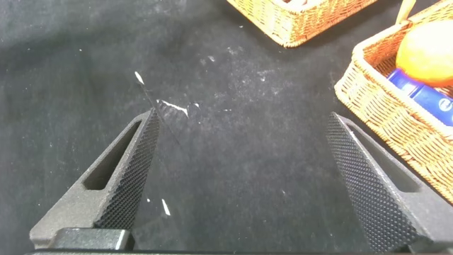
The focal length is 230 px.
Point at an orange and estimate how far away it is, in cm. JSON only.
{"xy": [425, 50], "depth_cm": 25.3}
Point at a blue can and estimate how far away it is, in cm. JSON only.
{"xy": [436, 102], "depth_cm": 24.0}
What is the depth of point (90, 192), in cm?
8.2
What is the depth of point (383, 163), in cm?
9.7
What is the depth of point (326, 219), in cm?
24.3
